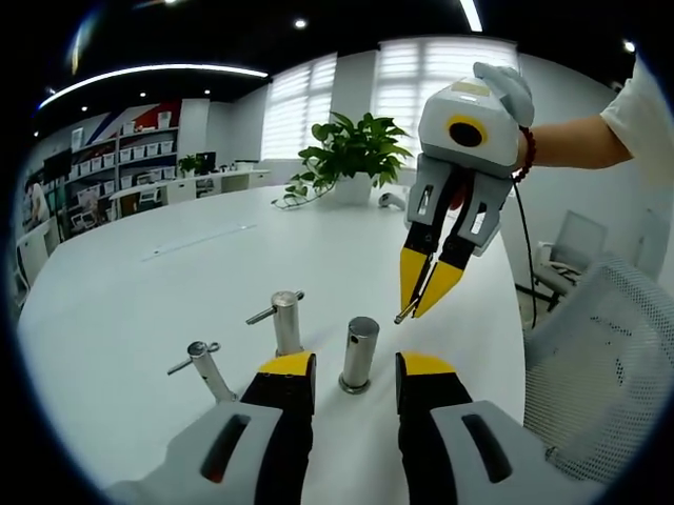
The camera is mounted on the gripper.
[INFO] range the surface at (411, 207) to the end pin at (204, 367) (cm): 18.1
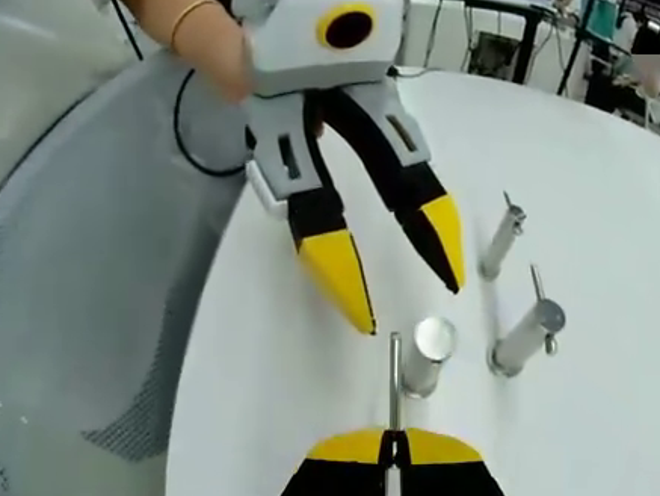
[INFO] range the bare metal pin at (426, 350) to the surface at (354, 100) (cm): 13.3
